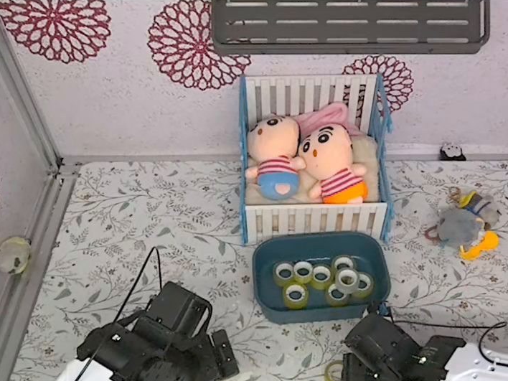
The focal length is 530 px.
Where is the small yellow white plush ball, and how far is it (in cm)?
(13, 253), 104.7 cm
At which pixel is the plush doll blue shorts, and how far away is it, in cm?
(274, 146), 108.2 cm
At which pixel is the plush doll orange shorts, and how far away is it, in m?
(326, 156), 1.042 m
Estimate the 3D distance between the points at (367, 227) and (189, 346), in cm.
46.8
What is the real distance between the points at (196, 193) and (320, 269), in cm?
33.9
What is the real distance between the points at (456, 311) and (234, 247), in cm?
44.4
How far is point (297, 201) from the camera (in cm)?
108.4
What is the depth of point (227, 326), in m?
0.974
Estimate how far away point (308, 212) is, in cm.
103.0
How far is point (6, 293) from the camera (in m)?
1.076
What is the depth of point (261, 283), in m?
1.023
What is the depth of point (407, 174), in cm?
121.8
